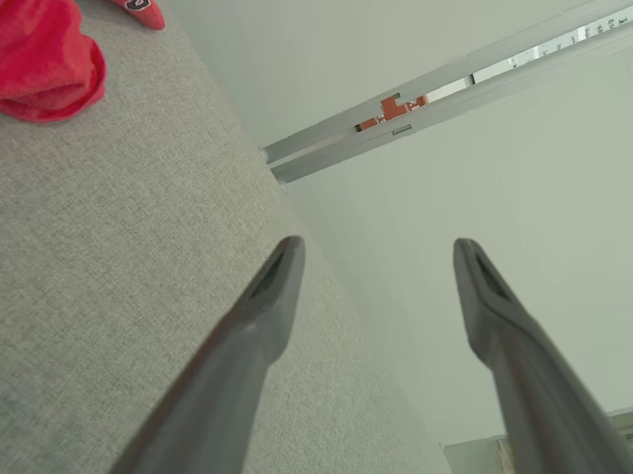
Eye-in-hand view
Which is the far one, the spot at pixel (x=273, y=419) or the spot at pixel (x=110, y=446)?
The spot at pixel (x=273, y=419) is more distant.

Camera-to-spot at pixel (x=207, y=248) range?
I'd estimate 0.266 m.

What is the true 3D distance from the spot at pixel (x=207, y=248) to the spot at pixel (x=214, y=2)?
Straight line: 0.488 m.

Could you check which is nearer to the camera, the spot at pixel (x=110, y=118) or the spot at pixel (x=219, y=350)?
It's the spot at pixel (x=219, y=350).

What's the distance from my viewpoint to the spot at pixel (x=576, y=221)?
Close to 0.663 m.

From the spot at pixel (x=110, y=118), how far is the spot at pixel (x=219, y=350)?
Estimated: 0.208 m.

